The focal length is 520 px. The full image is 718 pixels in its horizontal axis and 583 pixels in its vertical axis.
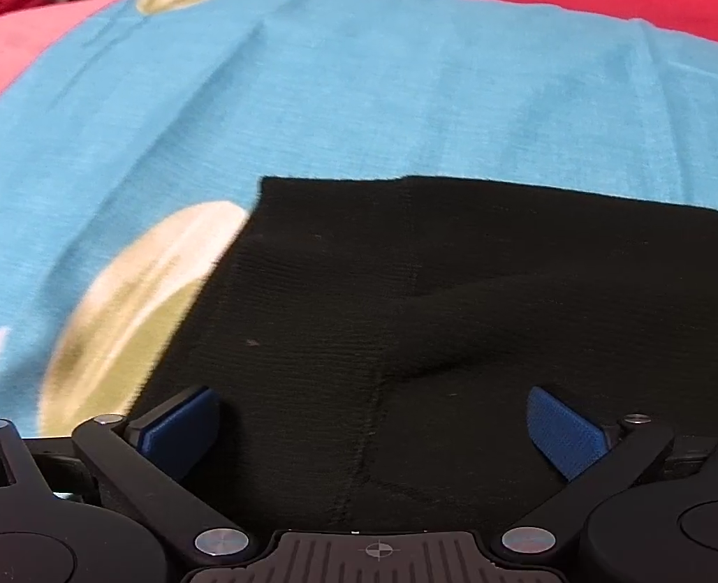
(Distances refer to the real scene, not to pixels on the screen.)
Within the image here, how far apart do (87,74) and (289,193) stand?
0.215 meters

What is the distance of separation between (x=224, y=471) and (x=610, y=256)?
0.153 metres

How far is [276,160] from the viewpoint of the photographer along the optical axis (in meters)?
0.236

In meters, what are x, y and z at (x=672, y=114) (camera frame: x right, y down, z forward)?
(0.178, -0.099, 0.246)

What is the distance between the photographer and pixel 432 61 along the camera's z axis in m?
0.284

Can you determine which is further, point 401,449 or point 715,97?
point 715,97

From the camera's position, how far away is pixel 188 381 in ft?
0.534

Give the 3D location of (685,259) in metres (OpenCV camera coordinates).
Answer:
(0.128, -0.011, 0.176)

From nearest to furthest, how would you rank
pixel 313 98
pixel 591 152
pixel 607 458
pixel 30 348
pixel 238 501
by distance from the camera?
pixel 607 458, pixel 238 501, pixel 30 348, pixel 591 152, pixel 313 98

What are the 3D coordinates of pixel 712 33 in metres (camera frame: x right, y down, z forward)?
(0.540, -0.388, 0.590)

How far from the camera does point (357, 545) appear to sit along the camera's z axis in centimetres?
6.4

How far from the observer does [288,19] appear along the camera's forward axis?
319 mm

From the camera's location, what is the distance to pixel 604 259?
181mm

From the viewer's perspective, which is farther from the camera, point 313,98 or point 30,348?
point 313,98

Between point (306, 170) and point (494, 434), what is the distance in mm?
144

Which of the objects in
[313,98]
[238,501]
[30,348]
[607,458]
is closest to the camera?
[607,458]

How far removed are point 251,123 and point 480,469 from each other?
19.8cm

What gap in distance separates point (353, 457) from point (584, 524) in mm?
91

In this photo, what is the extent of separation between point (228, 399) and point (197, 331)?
0.105 feet

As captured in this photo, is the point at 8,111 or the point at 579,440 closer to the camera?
the point at 579,440

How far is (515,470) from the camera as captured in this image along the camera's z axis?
138 millimetres

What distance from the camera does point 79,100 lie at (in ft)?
0.939

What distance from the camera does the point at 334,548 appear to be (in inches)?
2.49
